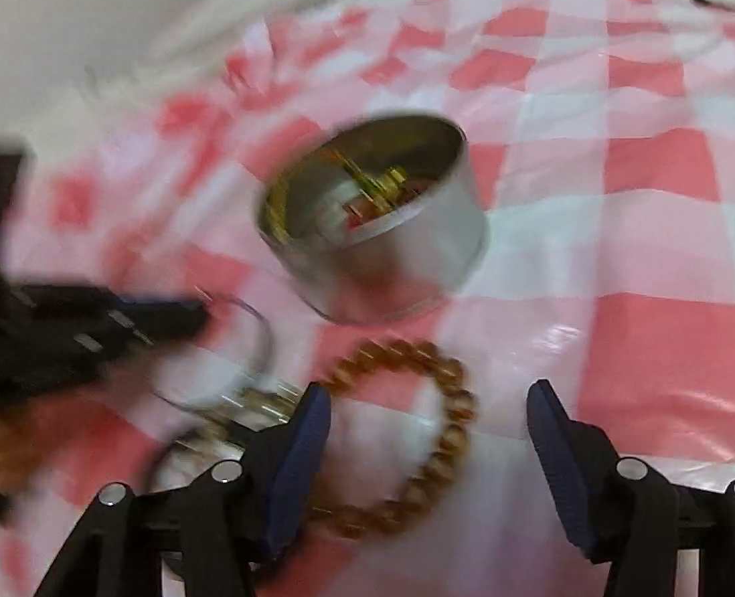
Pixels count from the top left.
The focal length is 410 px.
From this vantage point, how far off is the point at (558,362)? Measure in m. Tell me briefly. Depth: 0.124 metres.
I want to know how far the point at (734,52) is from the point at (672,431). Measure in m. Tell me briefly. ~0.312 metres
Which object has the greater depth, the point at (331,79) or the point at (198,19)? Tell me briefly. That would be the point at (198,19).
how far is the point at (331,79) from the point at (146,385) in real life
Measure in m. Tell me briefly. I'd say 0.294 metres.
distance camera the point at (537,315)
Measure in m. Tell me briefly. 0.138 metres, roughly.
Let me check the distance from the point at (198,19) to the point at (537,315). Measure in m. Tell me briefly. About 0.698 metres, straight-line.
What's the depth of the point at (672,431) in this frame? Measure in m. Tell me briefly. About 0.092 metres from the camera.
